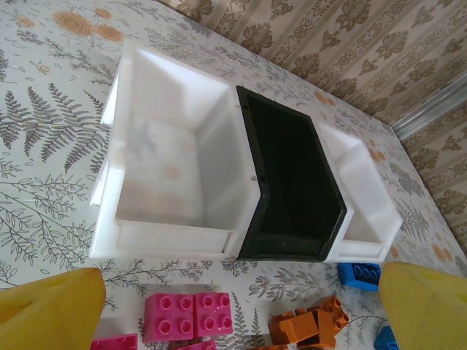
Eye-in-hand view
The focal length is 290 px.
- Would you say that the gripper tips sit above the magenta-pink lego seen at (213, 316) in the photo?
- Yes.
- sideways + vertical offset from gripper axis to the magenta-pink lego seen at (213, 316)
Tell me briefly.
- 2.0 cm left and 12.7 cm down.
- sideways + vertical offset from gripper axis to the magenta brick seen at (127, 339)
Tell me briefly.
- 7.2 cm left and 10.3 cm down.
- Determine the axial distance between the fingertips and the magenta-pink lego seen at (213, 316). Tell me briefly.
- Estimated 8.4 cm.
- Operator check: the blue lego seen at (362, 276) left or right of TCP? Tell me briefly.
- Right for the blue lego seen at (362, 276).
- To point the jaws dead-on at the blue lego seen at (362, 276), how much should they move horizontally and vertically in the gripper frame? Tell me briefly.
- Go 15.7 cm right and 20.0 cm down.
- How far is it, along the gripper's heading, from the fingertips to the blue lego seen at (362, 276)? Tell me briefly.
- Close to 19.7 cm.
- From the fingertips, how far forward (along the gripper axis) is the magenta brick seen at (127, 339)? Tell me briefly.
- 4.8 cm in the pointing direction.
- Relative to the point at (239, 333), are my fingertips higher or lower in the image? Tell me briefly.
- In the image, the fingertips appear higher than the point at (239, 333).
